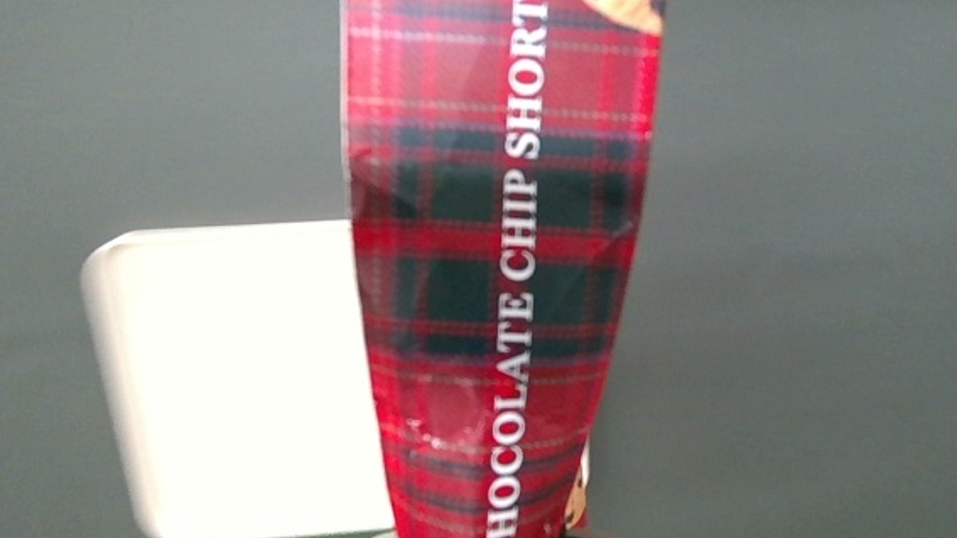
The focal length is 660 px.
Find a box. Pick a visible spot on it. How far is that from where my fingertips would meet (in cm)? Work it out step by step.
Where the fingertips would meet: at (496, 491), depth ≈ 16.3 cm
Box: at (498, 290), depth ≈ 7.5 cm
Forward = object depth - fingertip depth = 7.5 - 16.3 = -8.8 cm
Right of the fingertips ≈ 0.7 cm
Down from the fingertips ≈ -5.1 cm
Total distance = sqrt(forward^2 + right^2 + down^2) = sqrt((-8.8)^2 + 0.7^2 + (-5.1)^2) = 10.2 cm
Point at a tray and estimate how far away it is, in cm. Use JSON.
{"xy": [237, 373], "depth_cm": 48.6}
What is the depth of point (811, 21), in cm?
47.2
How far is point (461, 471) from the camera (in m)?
0.081
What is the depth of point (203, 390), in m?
0.487
